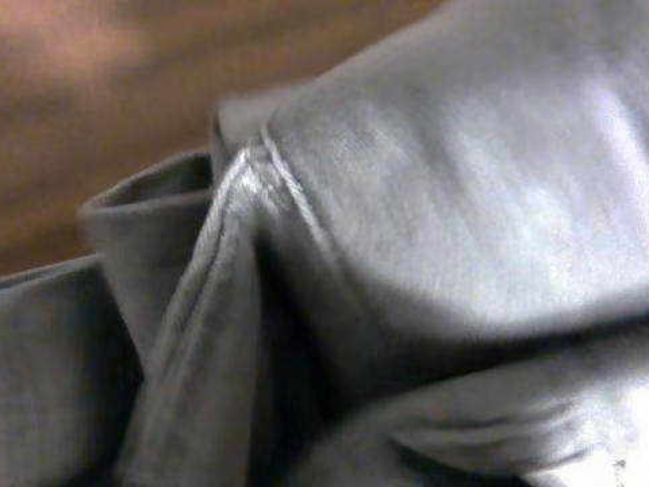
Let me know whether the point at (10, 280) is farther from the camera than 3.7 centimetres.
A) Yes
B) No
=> A) Yes
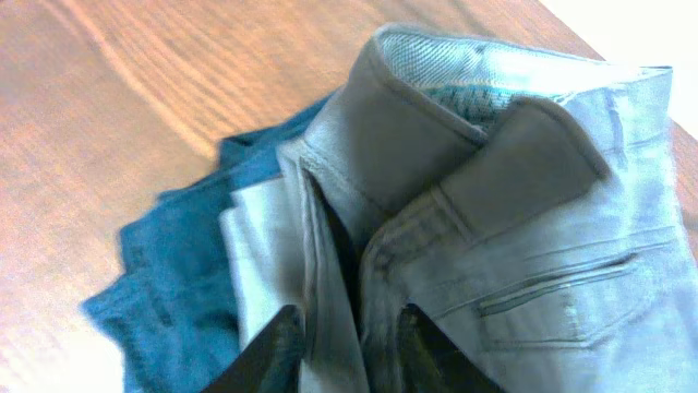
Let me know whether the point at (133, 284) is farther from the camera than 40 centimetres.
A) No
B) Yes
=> A) No
